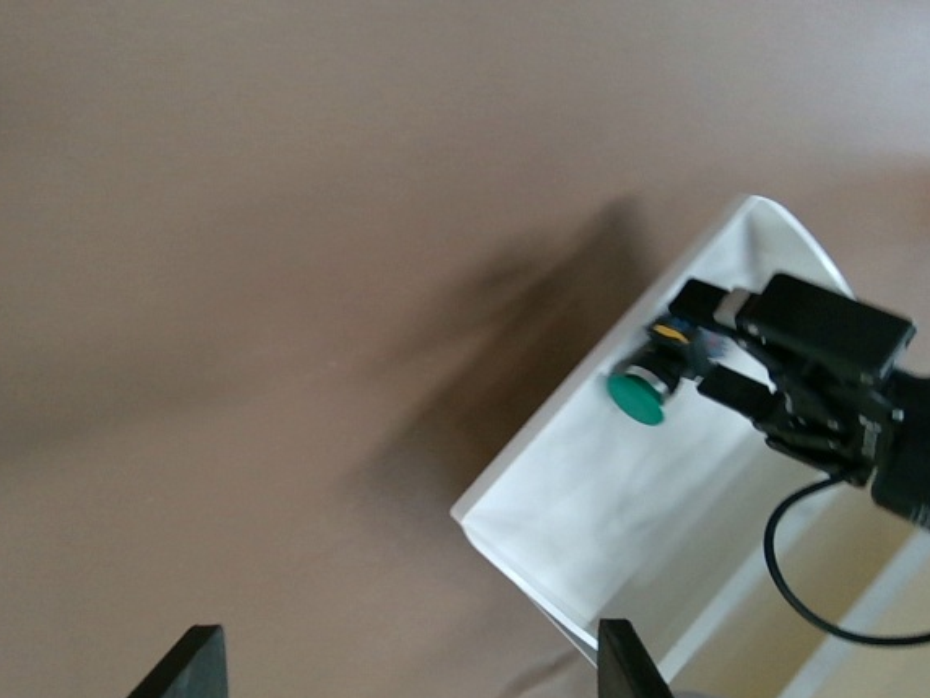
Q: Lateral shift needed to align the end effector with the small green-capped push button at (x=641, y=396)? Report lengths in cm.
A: 11.4 cm to the right.
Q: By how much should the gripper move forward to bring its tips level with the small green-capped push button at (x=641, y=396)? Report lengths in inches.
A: Around 7.7 in.
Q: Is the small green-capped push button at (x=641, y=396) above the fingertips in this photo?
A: Yes.
